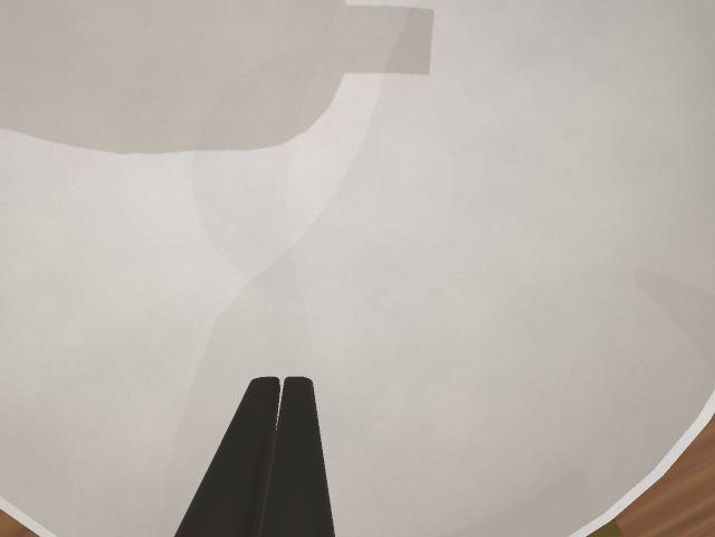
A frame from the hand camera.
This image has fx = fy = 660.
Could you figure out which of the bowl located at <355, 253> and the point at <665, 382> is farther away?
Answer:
The bowl located at <355, 253>
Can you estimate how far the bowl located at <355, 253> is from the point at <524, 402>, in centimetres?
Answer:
6.8 centimetres
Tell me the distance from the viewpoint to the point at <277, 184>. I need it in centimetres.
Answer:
19.8 centimetres
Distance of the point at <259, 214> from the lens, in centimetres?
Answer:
20.2 centimetres
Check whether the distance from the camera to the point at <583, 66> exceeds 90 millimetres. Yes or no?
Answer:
Yes
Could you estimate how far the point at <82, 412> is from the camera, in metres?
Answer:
0.184 metres
